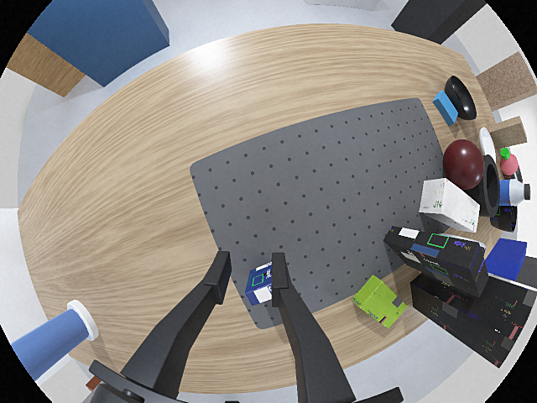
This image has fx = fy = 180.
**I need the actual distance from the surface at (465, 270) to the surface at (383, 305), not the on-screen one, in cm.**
11.8

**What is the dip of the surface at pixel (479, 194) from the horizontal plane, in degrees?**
89

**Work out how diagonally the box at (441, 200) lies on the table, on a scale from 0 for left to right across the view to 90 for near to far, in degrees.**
16

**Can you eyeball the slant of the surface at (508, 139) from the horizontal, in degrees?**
90

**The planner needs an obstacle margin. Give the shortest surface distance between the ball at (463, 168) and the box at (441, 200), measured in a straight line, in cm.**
0.6

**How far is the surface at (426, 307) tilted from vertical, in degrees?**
0

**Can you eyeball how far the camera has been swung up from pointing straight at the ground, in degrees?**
1

